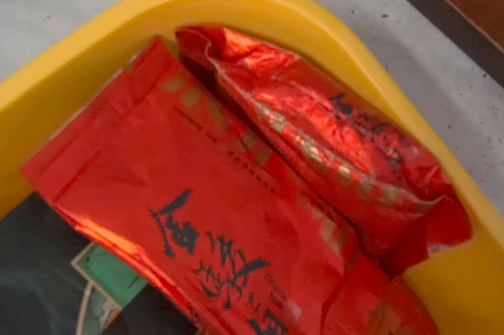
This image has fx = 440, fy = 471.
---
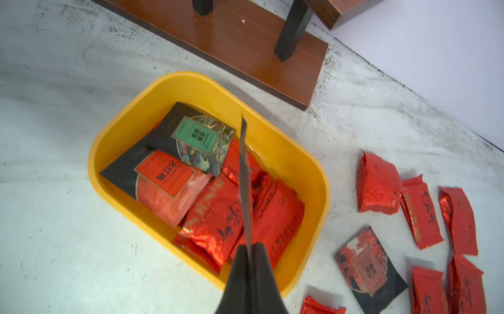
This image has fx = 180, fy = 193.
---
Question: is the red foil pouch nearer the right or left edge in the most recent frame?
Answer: Right

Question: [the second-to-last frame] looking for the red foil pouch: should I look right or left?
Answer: Right

